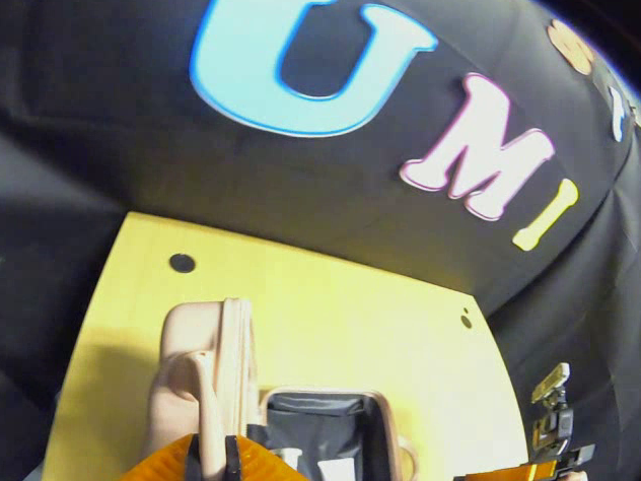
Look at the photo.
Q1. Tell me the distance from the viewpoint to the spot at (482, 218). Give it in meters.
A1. The camera is 0.722 m from the spot at (482, 218).

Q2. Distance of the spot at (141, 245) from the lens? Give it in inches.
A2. Its depth is about 22.2 in.

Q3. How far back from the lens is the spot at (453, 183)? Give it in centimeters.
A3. Depth: 63.2 cm.

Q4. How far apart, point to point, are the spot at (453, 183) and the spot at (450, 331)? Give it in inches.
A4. That's roughly 17.8 in.

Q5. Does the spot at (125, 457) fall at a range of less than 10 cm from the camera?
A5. no

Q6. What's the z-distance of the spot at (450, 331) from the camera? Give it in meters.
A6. Maybe 0.826 m.

